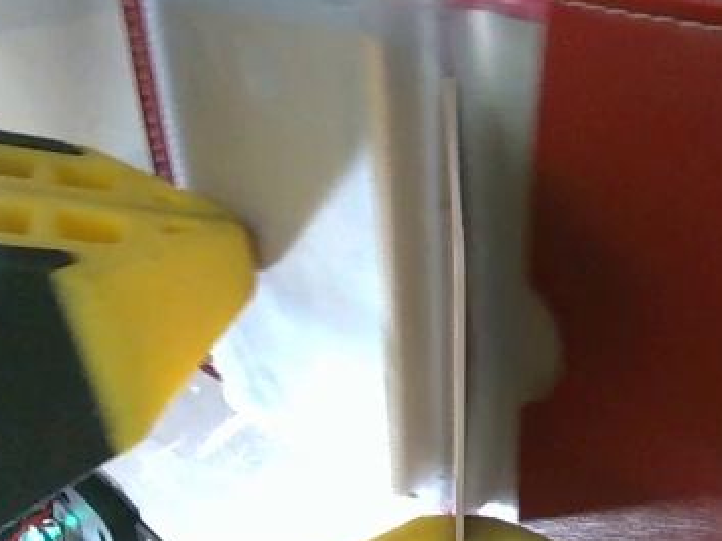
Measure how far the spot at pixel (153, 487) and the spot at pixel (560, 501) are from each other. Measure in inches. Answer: 8.1 in
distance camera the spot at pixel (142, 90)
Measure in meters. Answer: 0.179 m
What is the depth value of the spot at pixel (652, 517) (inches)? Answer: 4.3 in
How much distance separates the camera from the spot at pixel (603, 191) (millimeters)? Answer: 96 mm
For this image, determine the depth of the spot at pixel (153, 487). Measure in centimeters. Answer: 29.4 cm
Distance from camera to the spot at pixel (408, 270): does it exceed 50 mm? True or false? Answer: true
